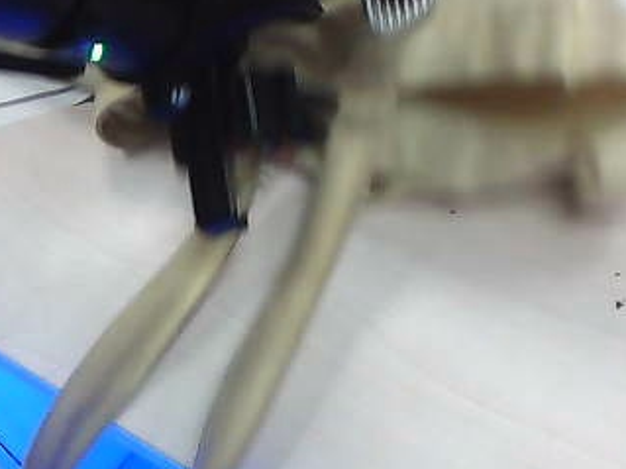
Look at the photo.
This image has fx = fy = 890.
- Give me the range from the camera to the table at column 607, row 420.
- Close to 33.5 centimetres.
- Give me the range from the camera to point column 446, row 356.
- Close to 36.1 centimetres.
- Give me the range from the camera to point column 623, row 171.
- Close to 35.9 centimetres.
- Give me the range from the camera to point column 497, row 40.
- Close to 34.9 centimetres.
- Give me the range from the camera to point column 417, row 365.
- Close to 36.0 centimetres.
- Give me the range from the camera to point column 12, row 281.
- Close to 41.3 centimetres.
